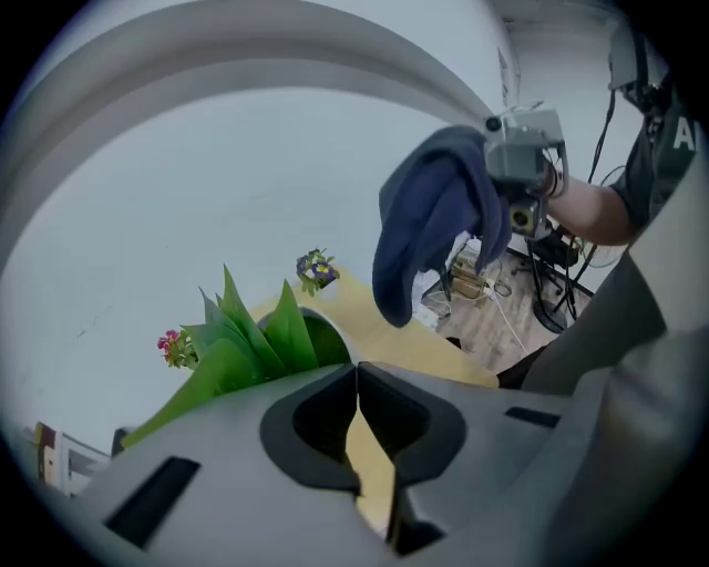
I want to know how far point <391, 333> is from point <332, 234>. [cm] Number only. 38.8
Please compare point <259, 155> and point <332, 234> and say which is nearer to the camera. point <259, 155>
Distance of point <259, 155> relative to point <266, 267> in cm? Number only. 31.4
